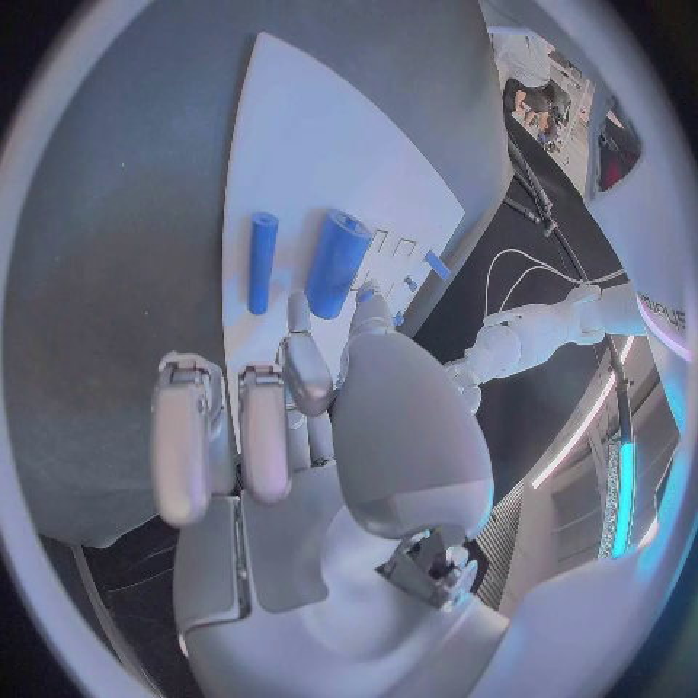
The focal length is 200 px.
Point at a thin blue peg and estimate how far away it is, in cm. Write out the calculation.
Pixel: (262, 261)
Opposite edges: (258, 314), (265, 213)
Size in the image = √((265 - 258)² + (314 - 213)²) = 101 px
Real size ≈ 5.0 cm
Distance = focal length · real size / size in the image = 200 · 5.0 / 101 = 9.9 cm
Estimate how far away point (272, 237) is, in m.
0.09
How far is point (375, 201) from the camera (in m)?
0.14
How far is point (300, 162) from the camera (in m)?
0.09
